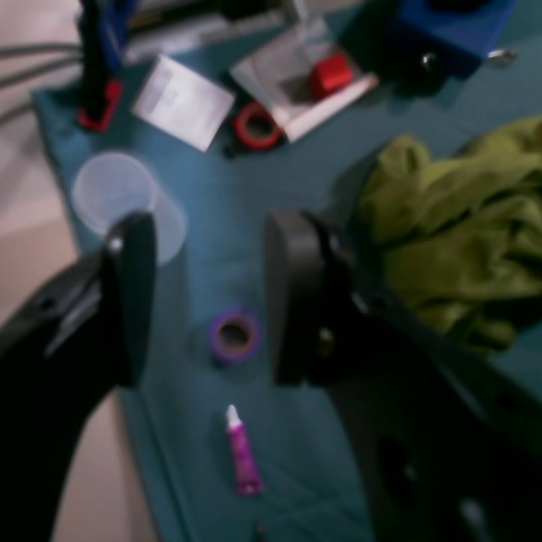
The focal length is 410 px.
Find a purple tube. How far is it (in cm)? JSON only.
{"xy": [247, 473], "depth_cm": 40.0}
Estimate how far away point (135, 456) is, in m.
0.411
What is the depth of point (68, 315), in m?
0.082
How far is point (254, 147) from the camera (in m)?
0.434
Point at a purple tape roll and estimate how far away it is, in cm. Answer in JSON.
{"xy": [233, 332], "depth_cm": 41.8}
